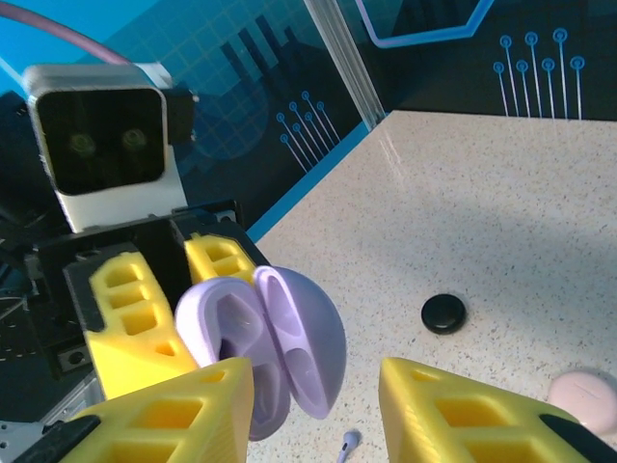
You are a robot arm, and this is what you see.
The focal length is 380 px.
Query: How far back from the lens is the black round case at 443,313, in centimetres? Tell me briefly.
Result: It's 42 centimetres away.
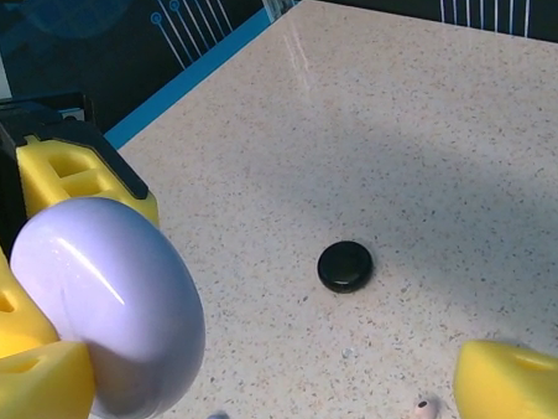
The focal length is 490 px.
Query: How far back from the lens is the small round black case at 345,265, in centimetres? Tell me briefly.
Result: It's 42 centimetres away.
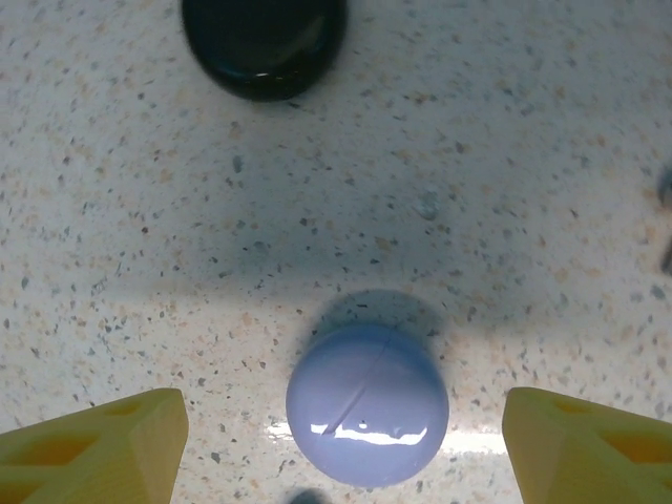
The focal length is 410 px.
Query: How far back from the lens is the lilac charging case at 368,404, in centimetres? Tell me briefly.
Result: It's 12 centimetres away.
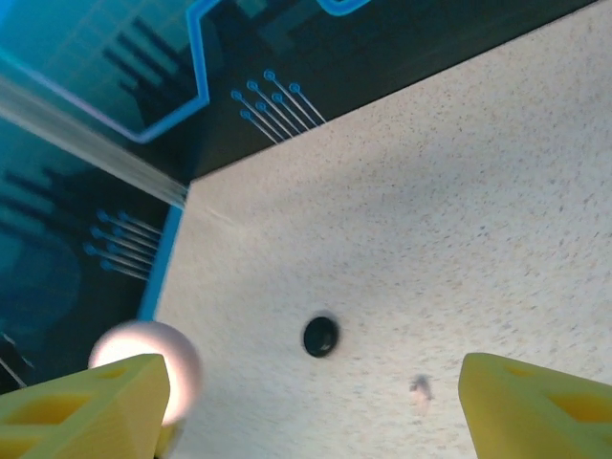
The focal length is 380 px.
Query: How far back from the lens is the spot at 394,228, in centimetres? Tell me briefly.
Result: It's 46 centimetres away.
